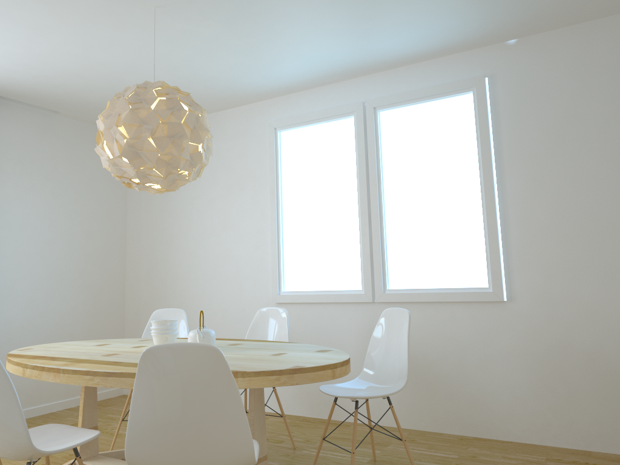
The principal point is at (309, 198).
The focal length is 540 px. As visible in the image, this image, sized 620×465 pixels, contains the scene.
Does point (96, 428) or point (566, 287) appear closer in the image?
point (96, 428)

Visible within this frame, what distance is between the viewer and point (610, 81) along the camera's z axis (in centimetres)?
342

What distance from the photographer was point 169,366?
5.56 ft

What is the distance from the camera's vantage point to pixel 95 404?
319 cm

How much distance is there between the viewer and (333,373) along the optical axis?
2289mm

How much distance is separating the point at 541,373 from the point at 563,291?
54cm

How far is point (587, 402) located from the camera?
3.29m

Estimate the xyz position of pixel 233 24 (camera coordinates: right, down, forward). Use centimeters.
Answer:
(-49, -111, 341)

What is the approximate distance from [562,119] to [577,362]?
156 cm

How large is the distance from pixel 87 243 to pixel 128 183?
260cm

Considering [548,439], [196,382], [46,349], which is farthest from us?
[548,439]

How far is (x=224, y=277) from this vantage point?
4.88 m

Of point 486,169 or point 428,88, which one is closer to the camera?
point 486,169

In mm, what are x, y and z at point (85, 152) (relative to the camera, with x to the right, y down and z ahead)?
(-2225, -459, 5300)

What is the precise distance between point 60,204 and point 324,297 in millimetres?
2657

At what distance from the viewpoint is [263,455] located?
2.53 meters

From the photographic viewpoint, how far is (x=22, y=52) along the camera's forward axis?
12.2 feet

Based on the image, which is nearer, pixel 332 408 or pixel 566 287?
pixel 332 408

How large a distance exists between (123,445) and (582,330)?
10.3 feet

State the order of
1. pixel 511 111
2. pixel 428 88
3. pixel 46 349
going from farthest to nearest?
pixel 428 88, pixel 511 111, pixel 46 349

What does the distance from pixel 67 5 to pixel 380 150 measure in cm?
237

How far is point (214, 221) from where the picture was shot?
5.02 metres

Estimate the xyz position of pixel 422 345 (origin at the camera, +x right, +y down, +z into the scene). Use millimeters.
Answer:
(813, 1056, 3858)
